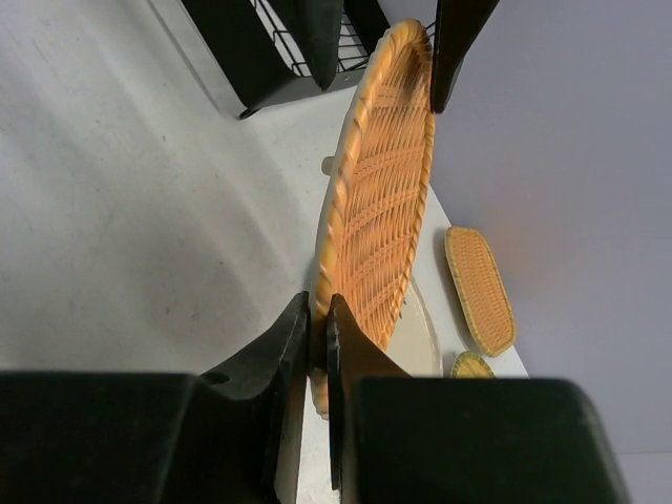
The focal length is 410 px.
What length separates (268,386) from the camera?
66mm

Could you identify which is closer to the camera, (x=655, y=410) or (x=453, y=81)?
(x=453, y=81)

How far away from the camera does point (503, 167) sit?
0.651 metres

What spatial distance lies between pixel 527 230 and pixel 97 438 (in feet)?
2.394

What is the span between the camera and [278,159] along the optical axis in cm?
37.8

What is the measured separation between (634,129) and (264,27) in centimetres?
53.1

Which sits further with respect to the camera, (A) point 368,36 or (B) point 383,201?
(A) point 368,36

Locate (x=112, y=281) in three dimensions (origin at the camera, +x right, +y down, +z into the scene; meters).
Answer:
(-0.123, 0.013, 0.225)

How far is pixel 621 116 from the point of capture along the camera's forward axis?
0.556 meters

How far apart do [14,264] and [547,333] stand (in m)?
0.773

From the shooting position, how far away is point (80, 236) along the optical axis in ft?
0.719

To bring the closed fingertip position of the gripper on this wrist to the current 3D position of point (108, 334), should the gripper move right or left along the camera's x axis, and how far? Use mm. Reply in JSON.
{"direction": "left", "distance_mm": 113}

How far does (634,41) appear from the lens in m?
0.518

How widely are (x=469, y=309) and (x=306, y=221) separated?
301 mm

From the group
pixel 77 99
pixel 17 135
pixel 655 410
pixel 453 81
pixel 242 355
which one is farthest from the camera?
pixel 655 410

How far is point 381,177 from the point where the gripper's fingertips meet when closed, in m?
0.069

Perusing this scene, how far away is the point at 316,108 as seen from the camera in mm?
463

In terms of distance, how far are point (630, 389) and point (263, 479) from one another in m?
0.857

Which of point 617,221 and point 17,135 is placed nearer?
point 17,135

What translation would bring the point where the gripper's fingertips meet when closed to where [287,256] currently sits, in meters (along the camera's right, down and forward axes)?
(-0.035, -0.018, 0.193)

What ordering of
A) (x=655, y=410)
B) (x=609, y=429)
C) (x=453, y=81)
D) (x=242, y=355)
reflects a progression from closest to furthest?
1. (x=242, y=355)
2. (x=453, y=81)
3. (x=655, y=410)
4. (x=609, y=429)

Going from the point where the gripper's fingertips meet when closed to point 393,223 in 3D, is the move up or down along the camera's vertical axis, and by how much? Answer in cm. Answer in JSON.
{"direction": "up", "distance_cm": 3.5}

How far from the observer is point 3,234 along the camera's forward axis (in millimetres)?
192

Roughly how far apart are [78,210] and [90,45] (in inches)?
4.69

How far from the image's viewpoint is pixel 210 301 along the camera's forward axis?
270 millimetres

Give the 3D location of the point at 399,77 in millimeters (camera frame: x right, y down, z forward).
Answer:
(25, -72, 163)

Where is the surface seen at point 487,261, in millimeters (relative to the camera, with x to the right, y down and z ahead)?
(260, 7, 706)
